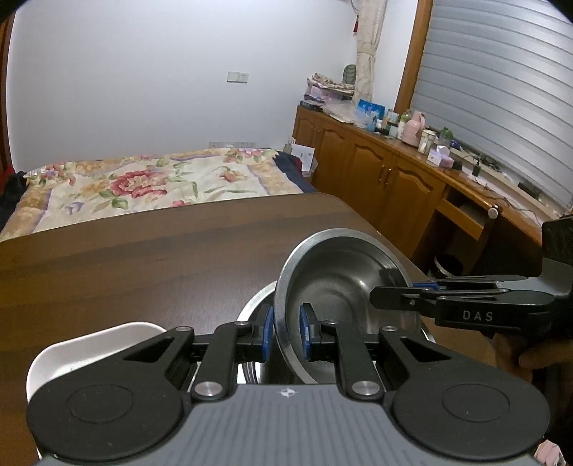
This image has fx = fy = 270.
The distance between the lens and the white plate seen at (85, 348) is 16 centimetres.
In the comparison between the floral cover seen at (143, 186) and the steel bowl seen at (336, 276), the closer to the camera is the steel bowl.
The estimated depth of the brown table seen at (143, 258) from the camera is 29 centimetres.
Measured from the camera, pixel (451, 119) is 137 centimetres away.
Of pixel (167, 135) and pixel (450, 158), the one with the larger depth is pixel (167, 135).
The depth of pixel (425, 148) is 134 centimetres.
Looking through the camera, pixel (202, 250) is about 32 centimetres away.
